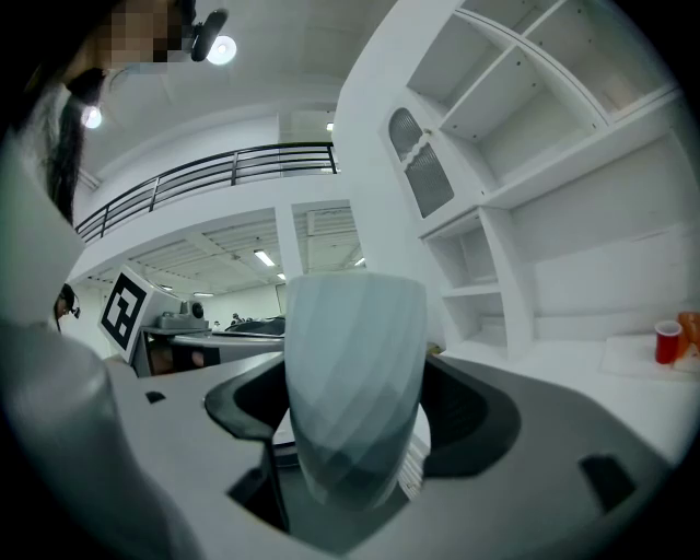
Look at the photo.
what depth is the spot at (467, 231) at
approx. 64 cm

depth of the spot at (288, 154)
approx. 222 cm

What distance separates the pale grey-blue cup at (352, 373) from the camera?
approx. 6 cm

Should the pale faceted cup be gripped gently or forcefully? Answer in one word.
Gently

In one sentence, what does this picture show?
A gripper's dark-edged jaws are around a pale grey-blue cup with a twisted, faceted surface, in a bright white room with shelving.

How far would I have to move to get from the spot at (288, 154) to the spot at (377, 308) in a straight line?
approx. 314 cm

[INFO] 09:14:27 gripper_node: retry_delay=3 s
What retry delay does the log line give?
The retry delay is 3 s.

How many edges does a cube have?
A cube has 12 edges.

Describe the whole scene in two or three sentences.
A wide-angle view from a gripper shows a pale, faceted cup between its jaws. On the right are empty white shelves and a cabinet door with a textured panel, with a red cup on the surface below. In the background there is an upper level with a black railing, ceiling lights and a black-and-white square marker, and part of a person is visible at the upper left.

